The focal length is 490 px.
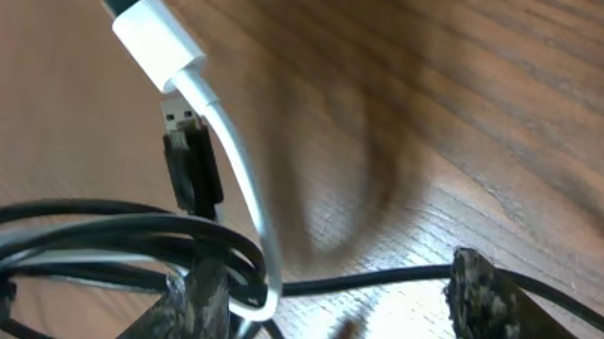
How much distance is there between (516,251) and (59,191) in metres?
0.306

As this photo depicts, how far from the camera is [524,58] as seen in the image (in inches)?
7.31

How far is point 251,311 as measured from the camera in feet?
0.533

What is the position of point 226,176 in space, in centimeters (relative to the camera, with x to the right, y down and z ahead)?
(-4.1, 0.4, 27.1)

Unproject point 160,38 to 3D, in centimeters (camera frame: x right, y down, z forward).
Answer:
(-4.5, -4.2, 15.4)

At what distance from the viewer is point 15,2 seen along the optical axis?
373 millimetres

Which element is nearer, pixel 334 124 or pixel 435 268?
pixel 435 268

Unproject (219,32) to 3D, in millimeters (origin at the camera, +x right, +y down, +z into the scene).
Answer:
(-46, -77, 268)

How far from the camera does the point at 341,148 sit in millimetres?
232

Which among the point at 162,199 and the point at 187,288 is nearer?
the point at 187,288

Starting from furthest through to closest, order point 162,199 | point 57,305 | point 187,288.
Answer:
point 57,305 > point 162,199 > point 187,288

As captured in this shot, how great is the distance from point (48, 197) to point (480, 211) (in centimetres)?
30.4

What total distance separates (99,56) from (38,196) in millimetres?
121

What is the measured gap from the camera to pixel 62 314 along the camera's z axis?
0.362 metres

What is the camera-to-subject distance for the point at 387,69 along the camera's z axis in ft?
0.711

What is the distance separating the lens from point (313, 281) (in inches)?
9.69

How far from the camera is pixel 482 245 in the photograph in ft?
0.658

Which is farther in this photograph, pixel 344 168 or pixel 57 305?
pixel 57 305

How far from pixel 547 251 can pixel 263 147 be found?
142 mm

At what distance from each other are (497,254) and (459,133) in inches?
2.04

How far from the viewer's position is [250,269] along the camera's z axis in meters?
0.165

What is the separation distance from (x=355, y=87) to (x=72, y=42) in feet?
0.725

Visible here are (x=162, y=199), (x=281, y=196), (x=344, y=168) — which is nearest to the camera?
(x=344, y=168)
